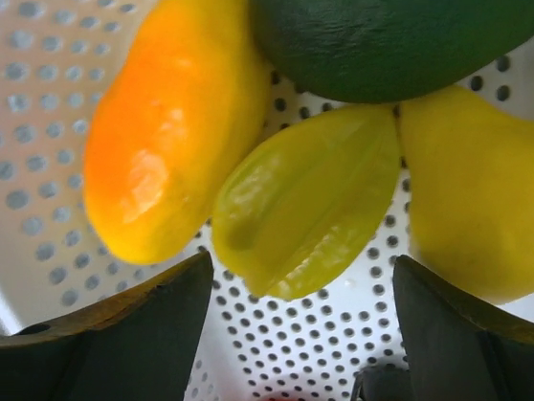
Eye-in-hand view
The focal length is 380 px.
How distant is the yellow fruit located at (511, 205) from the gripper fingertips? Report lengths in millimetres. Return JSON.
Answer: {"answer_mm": 78}
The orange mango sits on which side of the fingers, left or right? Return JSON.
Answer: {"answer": "left"}
